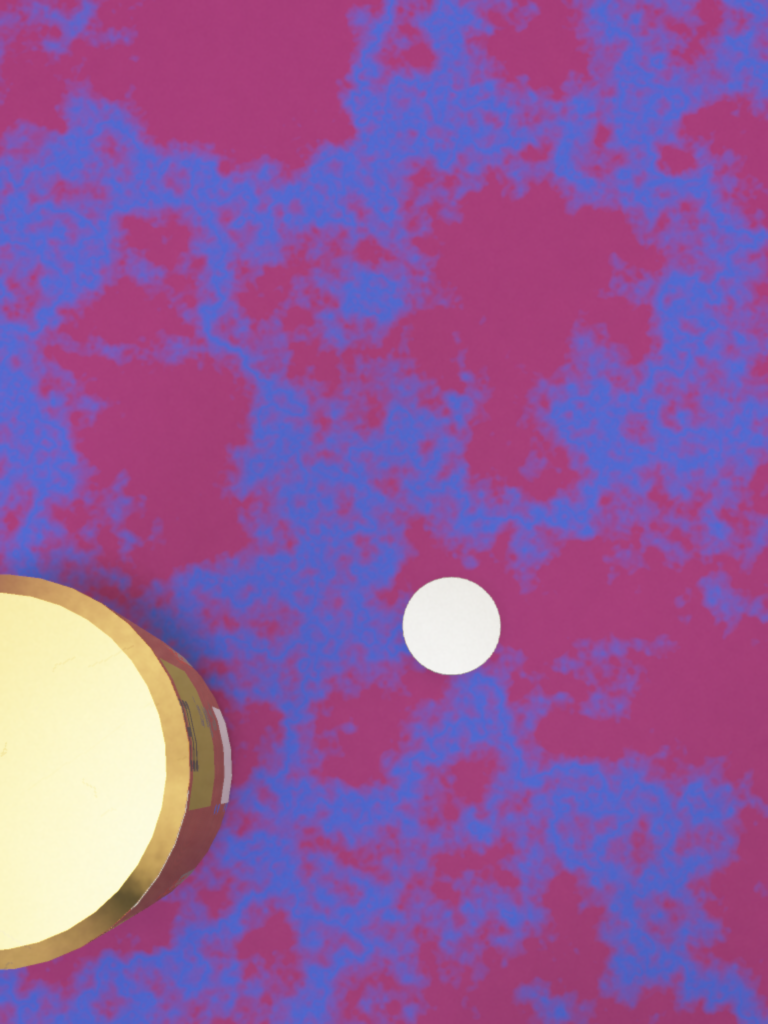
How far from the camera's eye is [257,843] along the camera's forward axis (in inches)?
17.21

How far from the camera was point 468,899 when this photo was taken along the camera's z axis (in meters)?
0.435

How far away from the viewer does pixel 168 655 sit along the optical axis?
1.235 feet

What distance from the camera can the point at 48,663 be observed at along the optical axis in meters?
0.333

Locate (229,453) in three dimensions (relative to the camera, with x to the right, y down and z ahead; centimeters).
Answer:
(-3.9, -1.5, 45.1)

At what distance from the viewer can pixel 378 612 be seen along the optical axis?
0.446 meters

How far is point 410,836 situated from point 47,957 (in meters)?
0.129

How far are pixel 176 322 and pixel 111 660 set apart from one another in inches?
5.69

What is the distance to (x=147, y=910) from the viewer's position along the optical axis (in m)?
0.434

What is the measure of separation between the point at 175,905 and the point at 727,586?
0.159 metres

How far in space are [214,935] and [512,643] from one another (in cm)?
10.3

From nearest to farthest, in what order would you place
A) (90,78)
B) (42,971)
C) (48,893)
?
(48,893) < (42,971) < (90,78)

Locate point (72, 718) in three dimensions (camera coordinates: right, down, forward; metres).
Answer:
(-0.058, 0.039, 0.332)

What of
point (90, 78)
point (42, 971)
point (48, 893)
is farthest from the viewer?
point (90, 78)

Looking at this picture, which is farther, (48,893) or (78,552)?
(78,552)

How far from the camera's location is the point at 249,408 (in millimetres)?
453

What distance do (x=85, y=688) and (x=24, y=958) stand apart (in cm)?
5.1

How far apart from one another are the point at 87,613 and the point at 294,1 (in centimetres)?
20.6

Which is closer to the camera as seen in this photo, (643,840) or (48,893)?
(48,893)

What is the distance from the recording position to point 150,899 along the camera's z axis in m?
0.365

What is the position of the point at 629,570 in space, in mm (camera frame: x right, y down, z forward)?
(62, 15, 448)

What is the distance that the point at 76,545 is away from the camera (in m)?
0.447
